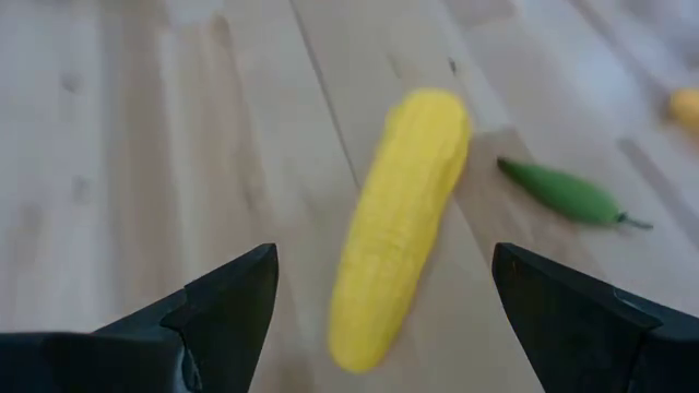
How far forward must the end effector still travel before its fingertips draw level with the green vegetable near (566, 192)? Roughly 5.3 centimeters
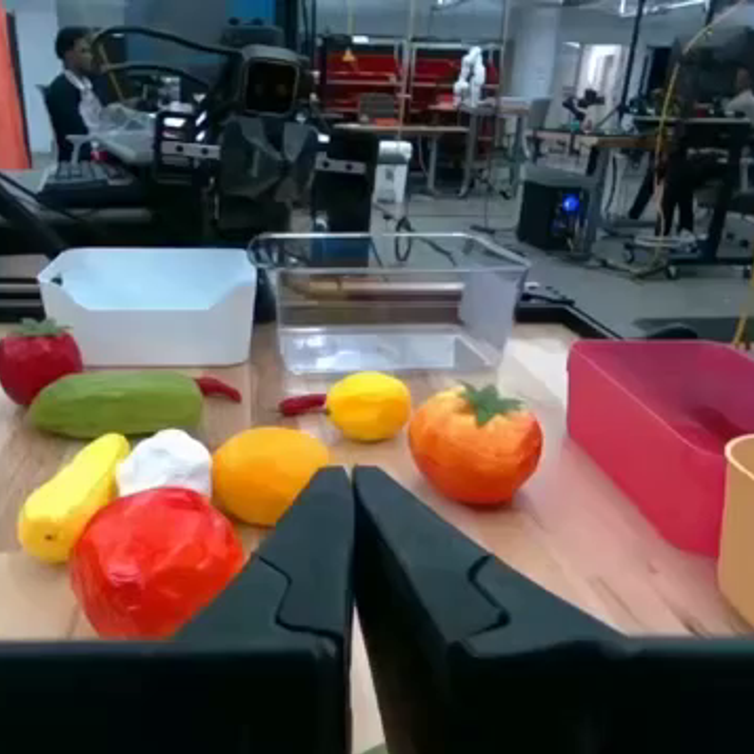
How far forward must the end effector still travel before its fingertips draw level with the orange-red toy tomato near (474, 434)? Roughly 27.0 centimeters
